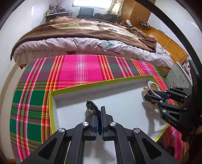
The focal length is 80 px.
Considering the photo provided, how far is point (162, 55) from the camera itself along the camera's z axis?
746 mm

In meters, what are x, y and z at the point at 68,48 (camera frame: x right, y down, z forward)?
(-0.201, -0.255, 0.417)

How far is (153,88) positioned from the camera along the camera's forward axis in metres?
0.170

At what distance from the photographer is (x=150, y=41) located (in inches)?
33.91

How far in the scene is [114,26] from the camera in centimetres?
109.8

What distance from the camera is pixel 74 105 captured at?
0.141m

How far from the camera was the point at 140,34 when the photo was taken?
103.9 cm

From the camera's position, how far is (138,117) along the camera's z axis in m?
0.152

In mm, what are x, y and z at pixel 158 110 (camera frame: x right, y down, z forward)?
(171, 64, 175)

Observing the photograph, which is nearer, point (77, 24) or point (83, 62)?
point (83, 62)

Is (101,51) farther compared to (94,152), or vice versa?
(101,51)

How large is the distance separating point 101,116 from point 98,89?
0.070 meters

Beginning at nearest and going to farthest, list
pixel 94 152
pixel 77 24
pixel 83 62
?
pixel 94 152 < pixel 83 62 < pixel 77 24

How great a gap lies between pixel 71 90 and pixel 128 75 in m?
0.175

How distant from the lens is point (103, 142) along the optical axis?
0.364 feet

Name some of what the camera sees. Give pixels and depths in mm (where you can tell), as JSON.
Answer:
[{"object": "black cord necklace", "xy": [97, 113]}, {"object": "pale pendant", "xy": [90, 109], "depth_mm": 135}, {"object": "plaid cloth", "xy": [80, 68], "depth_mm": 204}, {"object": "brown blanket", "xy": [88, 29], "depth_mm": 595}]

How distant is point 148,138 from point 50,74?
22.9 centimetres

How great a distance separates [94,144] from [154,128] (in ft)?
0.489
